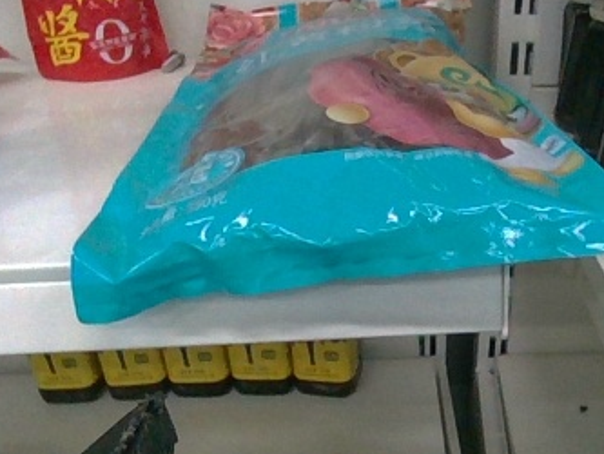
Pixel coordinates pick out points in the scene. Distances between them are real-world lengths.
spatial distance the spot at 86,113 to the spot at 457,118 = 26.9 cm
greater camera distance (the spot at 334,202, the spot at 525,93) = The spot at 525,93
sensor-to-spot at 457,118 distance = 32.0 cm
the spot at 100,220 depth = 29.6 cm
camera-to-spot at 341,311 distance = 27.7 cm
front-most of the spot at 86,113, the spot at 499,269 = The spot at 499,269
